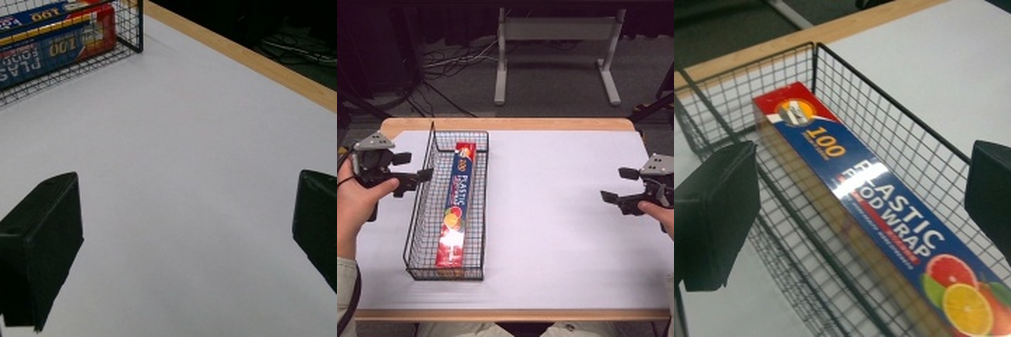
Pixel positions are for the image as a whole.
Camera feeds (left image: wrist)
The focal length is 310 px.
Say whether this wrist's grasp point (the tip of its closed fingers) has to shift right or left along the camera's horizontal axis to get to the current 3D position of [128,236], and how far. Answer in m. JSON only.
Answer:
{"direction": "left", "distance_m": 0.038}

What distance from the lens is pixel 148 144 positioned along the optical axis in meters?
0.302

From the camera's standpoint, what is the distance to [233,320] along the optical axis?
20.0 centimetres

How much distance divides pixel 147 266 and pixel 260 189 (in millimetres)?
122

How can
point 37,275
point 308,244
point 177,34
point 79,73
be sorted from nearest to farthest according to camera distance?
point 37,275 → point 308,244 → point 79,73 → point 177,34

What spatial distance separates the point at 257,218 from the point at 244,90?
18.0cm

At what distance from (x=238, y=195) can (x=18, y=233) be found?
0.224 m

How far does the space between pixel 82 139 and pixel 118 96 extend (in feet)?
0.259

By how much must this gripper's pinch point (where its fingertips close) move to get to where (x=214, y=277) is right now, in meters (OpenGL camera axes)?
(0.026, -0.071, -0.106)

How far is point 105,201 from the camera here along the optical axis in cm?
25.5

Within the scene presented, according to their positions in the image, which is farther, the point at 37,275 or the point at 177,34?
the point at 177,34

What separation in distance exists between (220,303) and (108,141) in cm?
17.9

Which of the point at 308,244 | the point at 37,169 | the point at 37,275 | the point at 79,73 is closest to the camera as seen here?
the point at 37,275

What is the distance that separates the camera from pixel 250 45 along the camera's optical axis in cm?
173.3

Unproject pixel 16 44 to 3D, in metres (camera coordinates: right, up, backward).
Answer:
(-0.165, 0.134, -0.325)

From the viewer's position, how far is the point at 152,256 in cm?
22.6

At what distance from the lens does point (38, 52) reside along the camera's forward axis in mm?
346

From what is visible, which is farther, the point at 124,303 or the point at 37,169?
the point at 37,169

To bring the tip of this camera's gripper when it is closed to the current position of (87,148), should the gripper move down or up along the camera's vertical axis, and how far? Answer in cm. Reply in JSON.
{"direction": "up", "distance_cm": 2.6}

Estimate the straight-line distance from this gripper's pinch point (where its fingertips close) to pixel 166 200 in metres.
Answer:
0.149

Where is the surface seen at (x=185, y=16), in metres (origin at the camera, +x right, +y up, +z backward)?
(0.092, 0.808, -1.614)

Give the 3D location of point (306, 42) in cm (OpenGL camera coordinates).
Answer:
(84.5, 76.9, -187.3)

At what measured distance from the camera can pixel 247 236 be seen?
242 millimetres

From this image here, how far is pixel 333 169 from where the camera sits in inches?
11.66

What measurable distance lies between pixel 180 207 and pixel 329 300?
4.94 inches

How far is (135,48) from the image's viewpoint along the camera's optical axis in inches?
16.33
